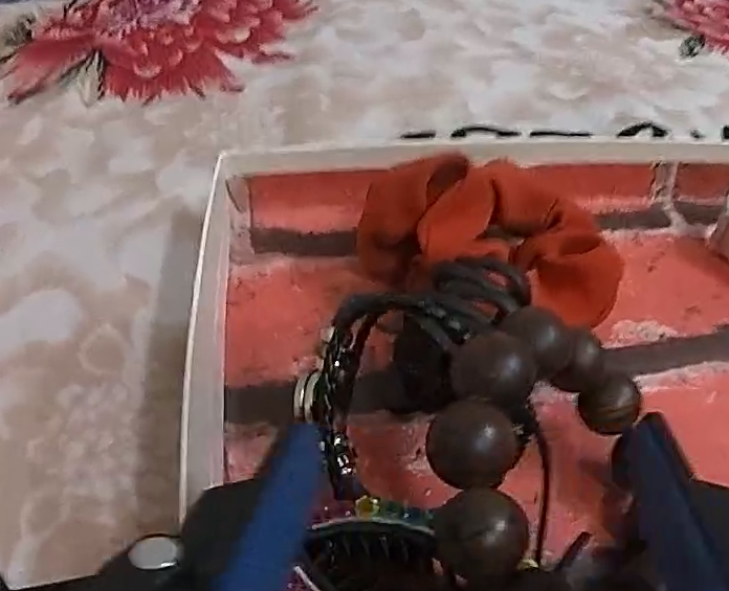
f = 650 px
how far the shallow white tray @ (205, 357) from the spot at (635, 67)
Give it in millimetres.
371mm

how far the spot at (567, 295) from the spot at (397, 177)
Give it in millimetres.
70mm

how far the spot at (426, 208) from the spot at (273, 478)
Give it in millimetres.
128mm

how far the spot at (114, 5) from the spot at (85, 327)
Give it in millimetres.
391mm

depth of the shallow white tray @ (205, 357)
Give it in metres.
0.196m

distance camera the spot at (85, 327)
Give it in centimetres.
22.9cm

